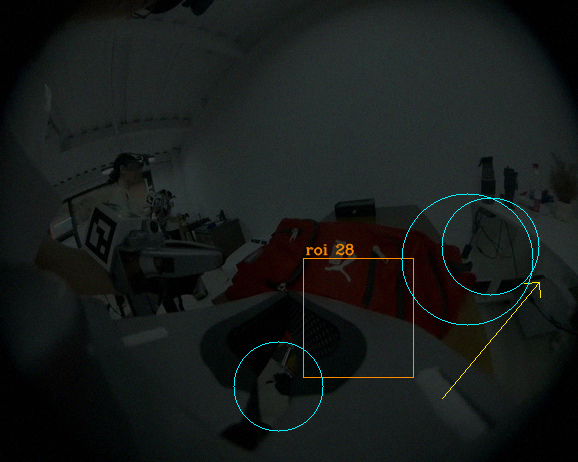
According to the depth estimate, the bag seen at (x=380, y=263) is 0.8 ft from the camera.
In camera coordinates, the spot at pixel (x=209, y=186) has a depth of 7.3 ft.
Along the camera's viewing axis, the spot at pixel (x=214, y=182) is 6.7 ft out.
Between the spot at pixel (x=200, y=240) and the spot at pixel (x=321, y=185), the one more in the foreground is the spot at pixel (x=321, y=185).
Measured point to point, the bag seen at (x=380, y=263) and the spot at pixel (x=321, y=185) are 3.0 ft apart.
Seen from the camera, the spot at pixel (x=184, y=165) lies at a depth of 9.1 ft.
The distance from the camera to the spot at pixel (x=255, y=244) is 4.6 ft.
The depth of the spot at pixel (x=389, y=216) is 2.1 ft.
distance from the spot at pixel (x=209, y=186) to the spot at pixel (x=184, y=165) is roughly 5.0 ft
